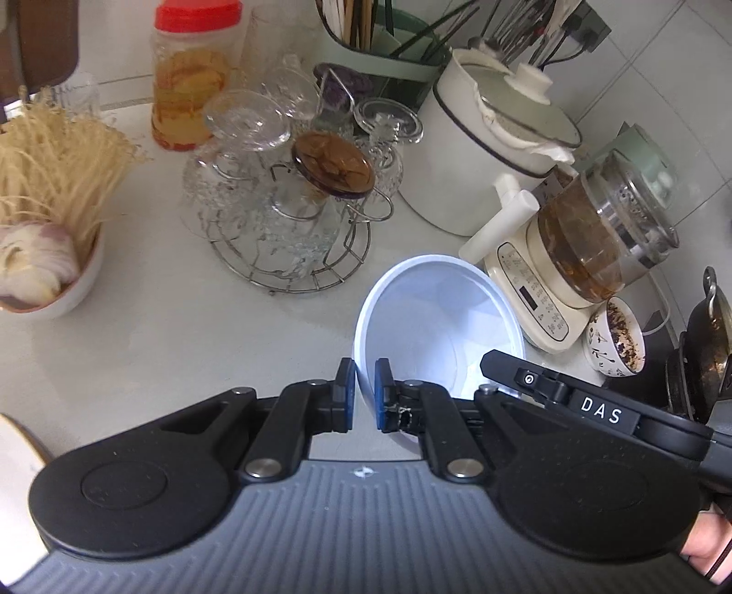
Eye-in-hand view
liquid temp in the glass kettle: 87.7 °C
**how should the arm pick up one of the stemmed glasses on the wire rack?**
gently, low grip force, lift straight up

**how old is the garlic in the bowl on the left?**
Can't tell the garlic's age from a photo.

**how far is the white pot at column 494, row 160 from point column 122, row 103 in real life
I need it in m. Number only.**
0.463

**Let me know the depth of the pale blue plastic bowl at column 434, row 320. I need it in m. Number only.**
0.222

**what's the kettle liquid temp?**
87.7 °C

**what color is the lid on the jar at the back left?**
red

**Between the pale blue plastic bowl at column 434, row 320 and point column 580, row 347, how far is it? I need it in m. Number only.**
0.351

